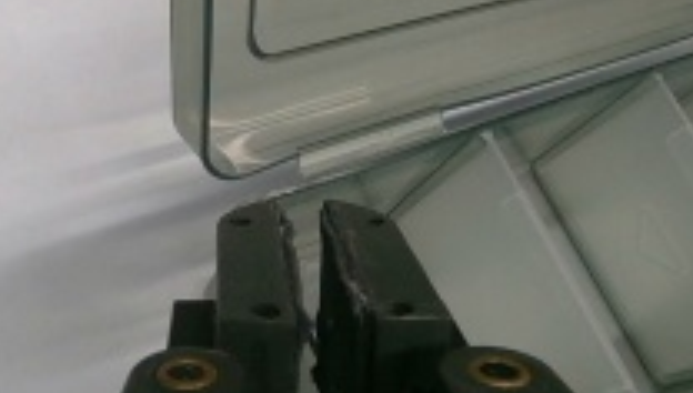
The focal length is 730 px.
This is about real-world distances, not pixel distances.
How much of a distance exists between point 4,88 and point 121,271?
0.046m

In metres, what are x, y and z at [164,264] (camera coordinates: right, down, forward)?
(-0.037, 0.014, 0.144)

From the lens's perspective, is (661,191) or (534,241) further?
(661,191)

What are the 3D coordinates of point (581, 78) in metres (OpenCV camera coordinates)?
(0.048, -0.024, 0.161)

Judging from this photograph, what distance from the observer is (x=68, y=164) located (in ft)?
0.474

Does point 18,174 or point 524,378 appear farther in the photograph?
point 18,174

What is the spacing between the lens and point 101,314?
0.134 metres

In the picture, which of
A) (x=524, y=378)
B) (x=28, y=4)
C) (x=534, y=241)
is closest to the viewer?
(x=524, y=378)

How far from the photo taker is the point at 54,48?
15.5 cm

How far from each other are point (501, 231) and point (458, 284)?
19mm

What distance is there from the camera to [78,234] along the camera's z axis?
0.139 m

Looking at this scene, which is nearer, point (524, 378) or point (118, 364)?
point (524, 378)

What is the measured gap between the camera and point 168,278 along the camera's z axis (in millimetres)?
143

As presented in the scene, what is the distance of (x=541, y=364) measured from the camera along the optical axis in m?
0.078

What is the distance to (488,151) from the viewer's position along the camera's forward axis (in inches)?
5.30

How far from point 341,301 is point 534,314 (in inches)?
2.31

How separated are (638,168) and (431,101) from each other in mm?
55

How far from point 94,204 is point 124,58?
3.7 centimetres

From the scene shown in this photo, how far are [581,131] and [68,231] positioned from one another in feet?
0.385

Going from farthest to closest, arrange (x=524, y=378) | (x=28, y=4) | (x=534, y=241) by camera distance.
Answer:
(x=28, y=4)
(x=534, y=241)
(x=524, y=378)

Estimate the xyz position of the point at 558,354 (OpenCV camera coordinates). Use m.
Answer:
(0.038, 0.029, 0.134)

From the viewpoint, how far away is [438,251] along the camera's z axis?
0.499 feet

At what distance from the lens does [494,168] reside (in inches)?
5.27
